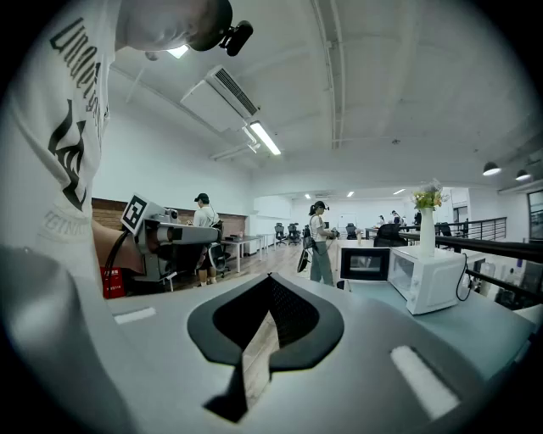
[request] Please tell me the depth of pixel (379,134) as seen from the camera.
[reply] roughly 244.2cm
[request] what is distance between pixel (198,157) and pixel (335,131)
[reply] roughly 330.8cm
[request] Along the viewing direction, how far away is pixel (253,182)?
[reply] roughly 446.1cm
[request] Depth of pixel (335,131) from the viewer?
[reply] roughly 262.3cm
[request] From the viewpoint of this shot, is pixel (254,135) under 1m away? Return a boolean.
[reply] false
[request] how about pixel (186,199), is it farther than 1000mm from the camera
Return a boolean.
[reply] true
